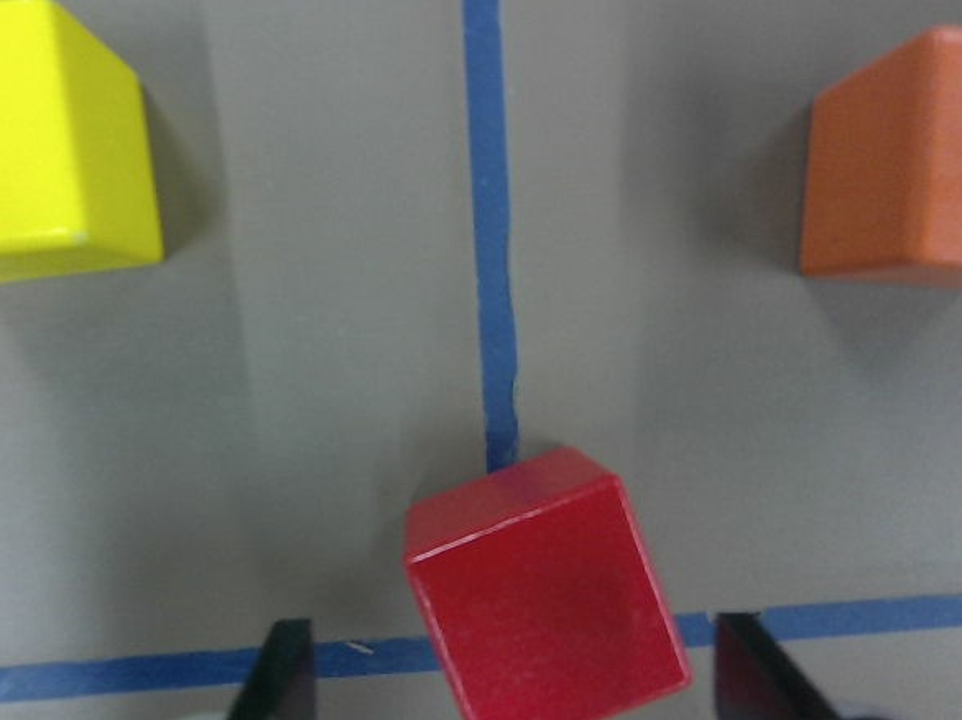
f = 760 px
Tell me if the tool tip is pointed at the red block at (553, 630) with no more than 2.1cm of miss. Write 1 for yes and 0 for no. 1
